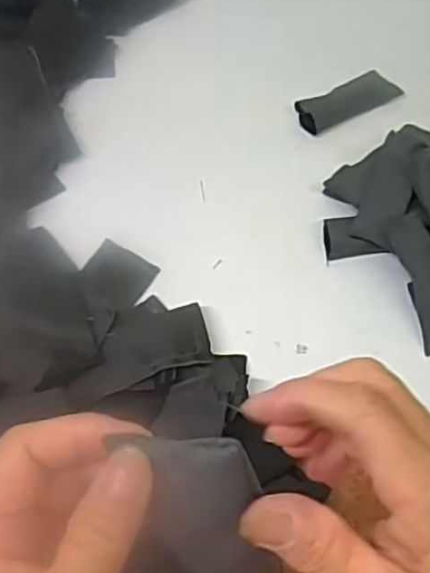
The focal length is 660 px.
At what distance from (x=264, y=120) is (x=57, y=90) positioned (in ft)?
0.656

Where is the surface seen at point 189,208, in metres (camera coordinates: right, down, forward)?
(-0.022, -0.069, 0.587)

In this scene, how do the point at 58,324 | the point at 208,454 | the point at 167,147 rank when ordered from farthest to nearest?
1. the point at 167,147
2. the point at 58,324
3. the point at 208,454

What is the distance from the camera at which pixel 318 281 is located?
1.799ft

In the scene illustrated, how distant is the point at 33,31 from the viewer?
25.79 inches

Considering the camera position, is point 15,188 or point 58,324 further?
point 15,188

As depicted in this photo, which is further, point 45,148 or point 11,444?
point 45,148

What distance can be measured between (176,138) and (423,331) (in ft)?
0.945

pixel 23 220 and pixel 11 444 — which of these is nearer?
pixel 11 444

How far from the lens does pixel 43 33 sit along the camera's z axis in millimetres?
658

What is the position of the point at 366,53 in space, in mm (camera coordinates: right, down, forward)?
(159, -244, 680)

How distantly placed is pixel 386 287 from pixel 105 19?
1.332 feet

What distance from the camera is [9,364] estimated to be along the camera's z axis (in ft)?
1.578

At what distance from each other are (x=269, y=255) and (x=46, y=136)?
0.723ft

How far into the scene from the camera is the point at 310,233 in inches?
22.36

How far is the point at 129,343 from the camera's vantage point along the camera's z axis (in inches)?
20.02

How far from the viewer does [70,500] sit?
0.206 meters

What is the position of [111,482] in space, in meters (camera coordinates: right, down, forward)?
(-0.031, 0.059, 0.203)

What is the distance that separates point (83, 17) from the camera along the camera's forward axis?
2.248 feet

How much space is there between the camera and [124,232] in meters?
0.571

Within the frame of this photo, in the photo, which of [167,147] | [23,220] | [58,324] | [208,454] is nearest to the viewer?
[208,454]

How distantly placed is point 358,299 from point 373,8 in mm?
370

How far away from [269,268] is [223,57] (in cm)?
26.0
